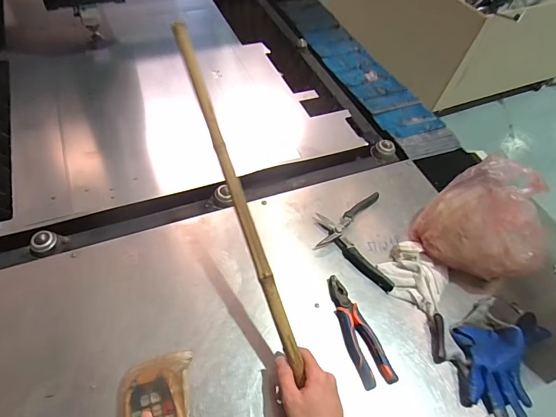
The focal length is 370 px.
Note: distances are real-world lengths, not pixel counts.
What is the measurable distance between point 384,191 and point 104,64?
0.88 m

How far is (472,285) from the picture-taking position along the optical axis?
2.499 ft

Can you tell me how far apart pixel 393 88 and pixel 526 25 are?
45.64 inches

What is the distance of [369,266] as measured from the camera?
0.72m

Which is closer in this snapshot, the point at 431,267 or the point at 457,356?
the point at 457,356

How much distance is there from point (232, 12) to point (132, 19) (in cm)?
32.5

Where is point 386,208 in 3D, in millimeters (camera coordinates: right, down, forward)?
(230, 1, 817)

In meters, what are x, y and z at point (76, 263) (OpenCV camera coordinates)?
(-0.371, 0.100, 0.641)

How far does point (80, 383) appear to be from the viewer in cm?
54.2

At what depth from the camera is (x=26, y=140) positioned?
0.76 meters

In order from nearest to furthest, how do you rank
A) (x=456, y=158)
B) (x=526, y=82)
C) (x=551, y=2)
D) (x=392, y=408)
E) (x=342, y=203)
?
(x=392, y=408), (x=342, y=203), (x=456, y=158), (x=551, y=2), (x=526, y=82)

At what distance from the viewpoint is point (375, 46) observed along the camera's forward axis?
7.076 ft

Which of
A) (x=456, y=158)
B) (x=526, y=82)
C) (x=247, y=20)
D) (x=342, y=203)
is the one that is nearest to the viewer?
(x=342, y=203)

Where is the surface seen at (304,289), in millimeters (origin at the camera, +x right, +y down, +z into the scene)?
(49, 153, 706)

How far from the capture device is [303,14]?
4.008ft

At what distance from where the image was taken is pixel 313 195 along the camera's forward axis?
81.0cm

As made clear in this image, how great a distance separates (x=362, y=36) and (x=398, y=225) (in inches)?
67.85

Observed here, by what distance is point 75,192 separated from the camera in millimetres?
727

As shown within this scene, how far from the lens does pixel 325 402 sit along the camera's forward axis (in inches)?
20.41

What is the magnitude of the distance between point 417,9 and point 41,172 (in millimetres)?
1873

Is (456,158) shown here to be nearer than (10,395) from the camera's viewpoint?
No

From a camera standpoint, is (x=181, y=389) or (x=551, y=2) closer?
(x=181, y=389)

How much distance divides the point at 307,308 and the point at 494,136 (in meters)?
1.86
